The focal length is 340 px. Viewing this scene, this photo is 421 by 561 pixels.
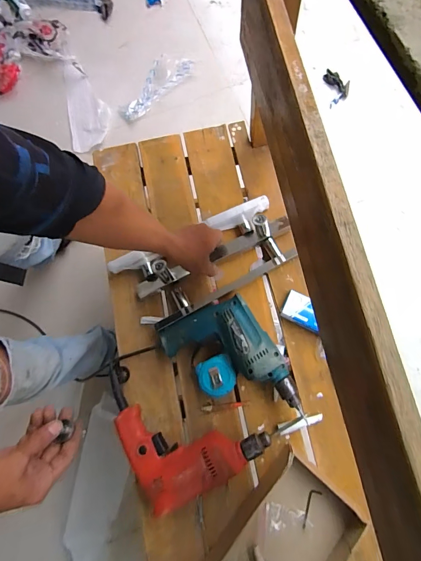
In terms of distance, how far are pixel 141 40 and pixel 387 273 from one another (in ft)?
4.09

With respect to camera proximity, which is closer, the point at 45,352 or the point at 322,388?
the point at 322,388

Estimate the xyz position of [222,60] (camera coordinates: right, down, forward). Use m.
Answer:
(0.048, -0.841, 1.192)

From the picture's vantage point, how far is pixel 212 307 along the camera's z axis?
0.65 meters

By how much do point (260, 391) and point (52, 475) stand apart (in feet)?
1.10

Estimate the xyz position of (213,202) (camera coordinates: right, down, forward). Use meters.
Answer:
(0.010, -0.169, 0.710)

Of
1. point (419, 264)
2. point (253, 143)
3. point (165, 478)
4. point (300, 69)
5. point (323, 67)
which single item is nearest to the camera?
point (300, 69)

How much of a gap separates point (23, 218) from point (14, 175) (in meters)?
0.05

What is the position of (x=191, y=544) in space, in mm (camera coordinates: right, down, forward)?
(-24, 423, 636)

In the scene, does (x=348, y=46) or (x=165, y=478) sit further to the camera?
(x=348, y=46)

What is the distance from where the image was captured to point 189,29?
1.23 m

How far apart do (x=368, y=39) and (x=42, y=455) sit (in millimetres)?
1598

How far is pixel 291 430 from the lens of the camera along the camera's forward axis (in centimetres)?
62.1

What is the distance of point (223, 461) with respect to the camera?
1.956ft

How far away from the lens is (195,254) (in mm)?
583

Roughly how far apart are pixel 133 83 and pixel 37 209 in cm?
114.0

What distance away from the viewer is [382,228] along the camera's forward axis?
104.9 centimetres

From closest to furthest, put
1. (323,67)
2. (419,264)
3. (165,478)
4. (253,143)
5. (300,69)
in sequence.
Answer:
(300,69) < (165,478) < (253,143) < (419,264) < (323,67)

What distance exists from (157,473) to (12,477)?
0.746ft

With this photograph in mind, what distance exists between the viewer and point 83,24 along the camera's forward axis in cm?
128.7

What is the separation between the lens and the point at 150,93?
47.47 inches

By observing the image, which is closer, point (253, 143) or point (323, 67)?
point (253, 143)

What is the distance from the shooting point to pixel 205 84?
46.88 inches
